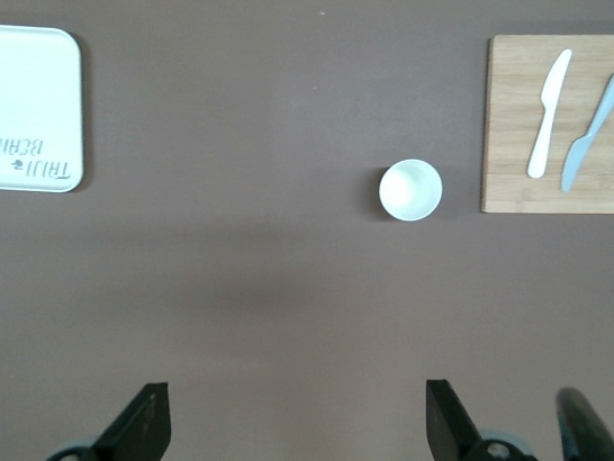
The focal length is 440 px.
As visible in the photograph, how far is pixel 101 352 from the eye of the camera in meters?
0.670

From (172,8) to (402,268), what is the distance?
1.572ft

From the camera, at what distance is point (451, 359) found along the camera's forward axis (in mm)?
645

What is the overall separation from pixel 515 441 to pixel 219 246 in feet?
1.780

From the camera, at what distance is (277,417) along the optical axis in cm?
67.2

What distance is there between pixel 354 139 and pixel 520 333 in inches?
14.87

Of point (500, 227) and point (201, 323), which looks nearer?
point (500, 227)

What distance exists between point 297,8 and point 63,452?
0.594 m

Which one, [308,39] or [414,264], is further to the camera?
[414,264]

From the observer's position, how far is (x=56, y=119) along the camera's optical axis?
617 mm

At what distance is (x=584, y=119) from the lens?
570mm

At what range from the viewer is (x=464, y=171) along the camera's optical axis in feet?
1.982

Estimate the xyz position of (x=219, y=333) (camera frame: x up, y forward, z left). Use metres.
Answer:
(-0.154, 0.656, 0.130)

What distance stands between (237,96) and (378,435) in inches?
21.60

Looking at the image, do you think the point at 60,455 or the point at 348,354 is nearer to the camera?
the point at 60,455

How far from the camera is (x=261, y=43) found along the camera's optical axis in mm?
592

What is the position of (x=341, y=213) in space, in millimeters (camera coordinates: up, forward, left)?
(25, 621, -49)

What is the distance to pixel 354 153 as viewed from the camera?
1.996 ft

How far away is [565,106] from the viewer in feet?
1.866

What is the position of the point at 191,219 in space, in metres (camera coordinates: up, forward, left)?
(0.015, 0.633, 0.165)

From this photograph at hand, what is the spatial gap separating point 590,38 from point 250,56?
456 mm
